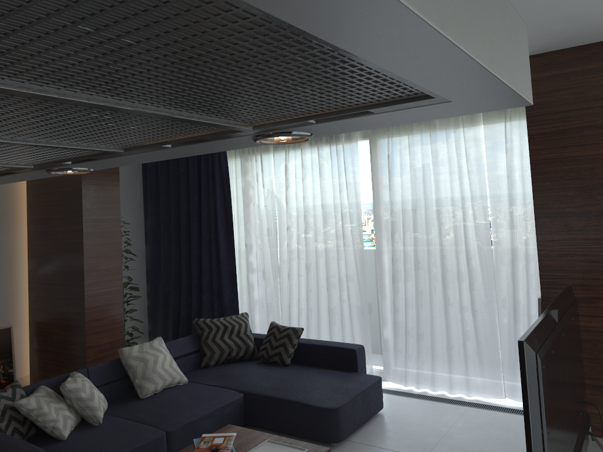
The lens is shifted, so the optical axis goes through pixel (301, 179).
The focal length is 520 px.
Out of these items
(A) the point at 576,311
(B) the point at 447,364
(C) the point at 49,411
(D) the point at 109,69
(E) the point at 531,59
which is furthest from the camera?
(B) the point at 447,364

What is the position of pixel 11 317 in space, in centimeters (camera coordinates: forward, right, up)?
(571, -319, -152)

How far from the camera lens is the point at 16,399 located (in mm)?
3509

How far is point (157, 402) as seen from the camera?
161 inches

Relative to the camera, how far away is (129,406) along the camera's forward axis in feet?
13.3

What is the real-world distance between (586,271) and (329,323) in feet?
10.6

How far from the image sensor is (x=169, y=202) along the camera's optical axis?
273 inches

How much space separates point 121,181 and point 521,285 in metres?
5.00

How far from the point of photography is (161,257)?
23.0 ft

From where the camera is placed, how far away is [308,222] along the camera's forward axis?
575 cm

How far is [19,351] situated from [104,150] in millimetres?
6327

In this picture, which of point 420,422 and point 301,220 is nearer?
point 420,422

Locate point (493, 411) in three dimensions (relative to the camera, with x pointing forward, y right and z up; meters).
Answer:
(4.37, 1.61, -1.95)

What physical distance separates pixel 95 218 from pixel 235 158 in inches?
70.2

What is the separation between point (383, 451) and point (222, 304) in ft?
9.94

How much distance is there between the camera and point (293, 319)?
584 centimetres

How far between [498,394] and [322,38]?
5066 mm

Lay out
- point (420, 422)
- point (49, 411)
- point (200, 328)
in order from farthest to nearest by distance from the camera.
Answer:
point (200, 328), point (420, 422), point (49, 411)

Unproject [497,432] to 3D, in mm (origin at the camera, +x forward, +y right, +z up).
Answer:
(3949, 1486, -1924)

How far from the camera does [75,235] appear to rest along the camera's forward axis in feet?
17.4

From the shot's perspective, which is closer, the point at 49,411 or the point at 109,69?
the point at 109,69

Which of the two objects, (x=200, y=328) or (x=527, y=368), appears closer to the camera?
(x=527, y=368)

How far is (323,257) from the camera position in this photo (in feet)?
18.7
